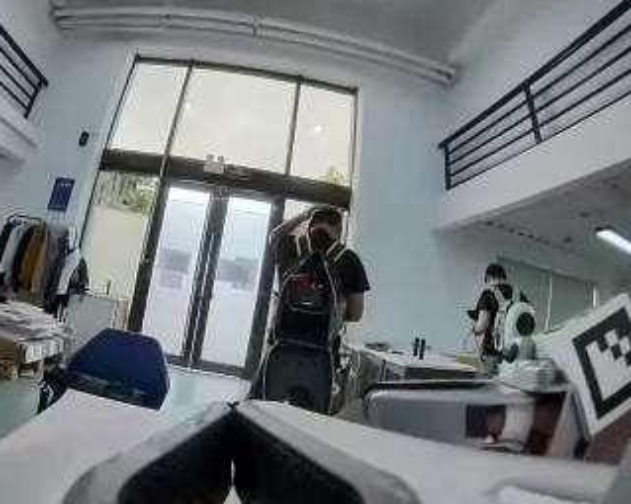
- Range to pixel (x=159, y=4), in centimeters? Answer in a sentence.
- The camera is separated from pixel (x=159, y=4) by 334.3 centimeters.
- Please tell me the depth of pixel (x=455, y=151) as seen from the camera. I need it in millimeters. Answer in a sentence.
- From the viewpoint of this photo, pixel (x=455, y=151) is 4222 millimeters away.
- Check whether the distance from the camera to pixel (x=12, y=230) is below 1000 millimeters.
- no
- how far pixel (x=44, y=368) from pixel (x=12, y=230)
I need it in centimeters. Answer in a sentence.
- Measured in 3D, the distance from pixel (x=44, y=368) to pixel (x=12, y=230) is 171.5 centimeters.
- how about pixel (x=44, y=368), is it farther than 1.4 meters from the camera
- yes
